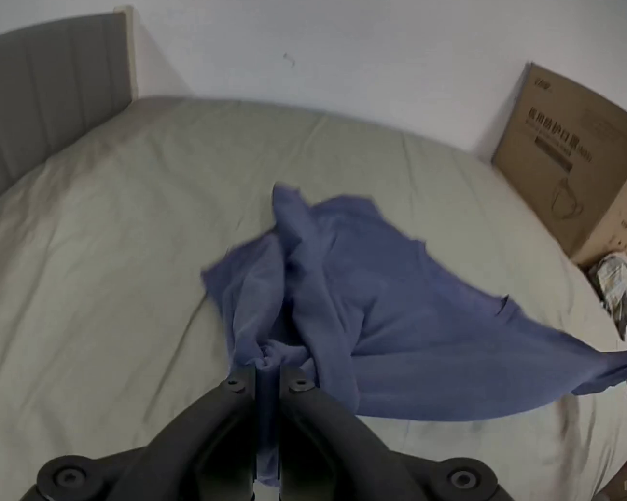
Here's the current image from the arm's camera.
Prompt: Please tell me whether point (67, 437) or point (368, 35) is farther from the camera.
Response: Point (368, 35).

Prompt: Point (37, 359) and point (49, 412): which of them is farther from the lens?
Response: Point (37, 359).

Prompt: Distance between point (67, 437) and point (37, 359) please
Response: About 3.7 inches.

